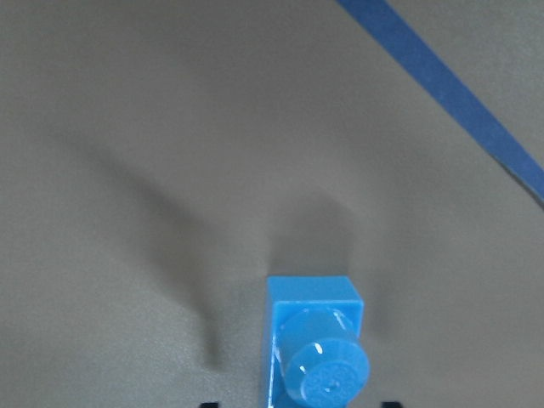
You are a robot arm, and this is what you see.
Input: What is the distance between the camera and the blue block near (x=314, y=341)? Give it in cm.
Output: 11 centimetres
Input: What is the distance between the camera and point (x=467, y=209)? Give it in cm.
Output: 15 centimetres
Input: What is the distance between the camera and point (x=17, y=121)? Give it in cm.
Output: 12 centimetres
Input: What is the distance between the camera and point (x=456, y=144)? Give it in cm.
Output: 14 centimetres
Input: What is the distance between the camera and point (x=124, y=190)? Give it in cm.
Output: 13 centimetres
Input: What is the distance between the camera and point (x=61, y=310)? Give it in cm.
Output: 14 centimetres
